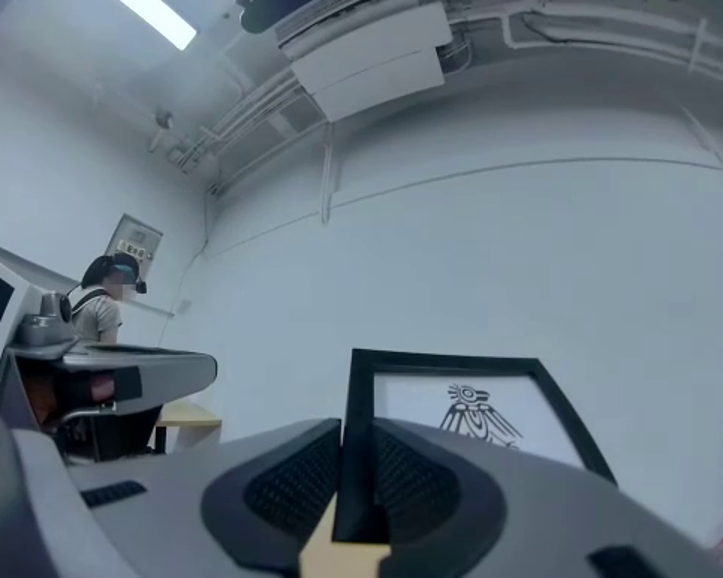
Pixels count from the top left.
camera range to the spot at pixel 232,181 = 2.05 m.
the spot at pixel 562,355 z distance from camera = 0.52 m.
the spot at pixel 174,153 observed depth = 1.64 m.
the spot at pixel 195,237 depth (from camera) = 1.95 m.
